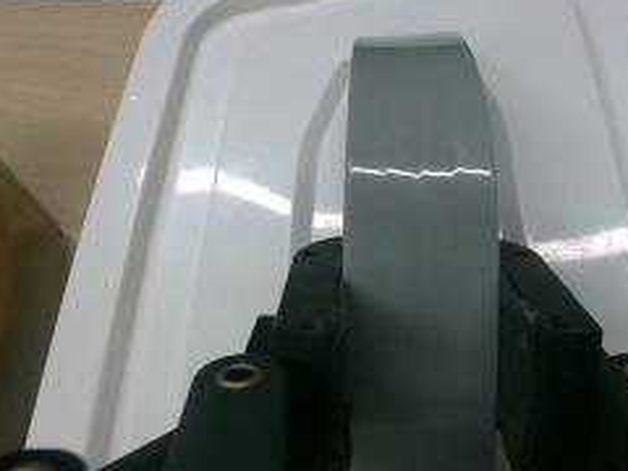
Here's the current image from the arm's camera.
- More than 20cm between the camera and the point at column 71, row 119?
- yep
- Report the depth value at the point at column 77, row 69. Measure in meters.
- The point at column 77, row 69 sits about 0.396m away.
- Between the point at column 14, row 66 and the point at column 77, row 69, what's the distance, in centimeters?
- That's roughly 5.5cm.
